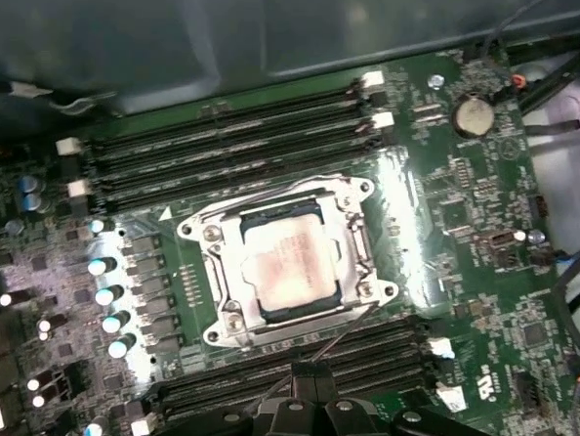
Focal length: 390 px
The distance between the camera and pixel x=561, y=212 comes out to 23 cm.
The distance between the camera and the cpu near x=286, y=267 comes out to 19 cm.
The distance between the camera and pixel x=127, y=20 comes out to 13 cm.
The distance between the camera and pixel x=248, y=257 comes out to 19 cm.
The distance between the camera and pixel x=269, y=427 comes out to 10 cm.
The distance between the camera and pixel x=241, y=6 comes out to 13 cm.
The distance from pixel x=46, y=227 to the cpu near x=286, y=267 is 12 cm.
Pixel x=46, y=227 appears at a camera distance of 19 cm.
